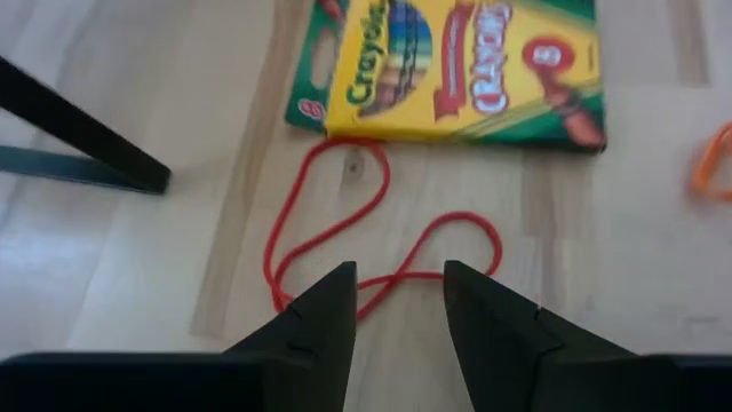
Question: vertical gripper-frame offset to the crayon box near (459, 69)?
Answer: Around 5.7 centimetres up, I think.

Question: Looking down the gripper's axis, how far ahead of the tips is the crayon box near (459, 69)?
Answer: 5.0 centimetres in the pointing direction.

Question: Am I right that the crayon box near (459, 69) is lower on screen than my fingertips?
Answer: No.

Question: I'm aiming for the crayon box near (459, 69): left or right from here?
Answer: My answer: right.

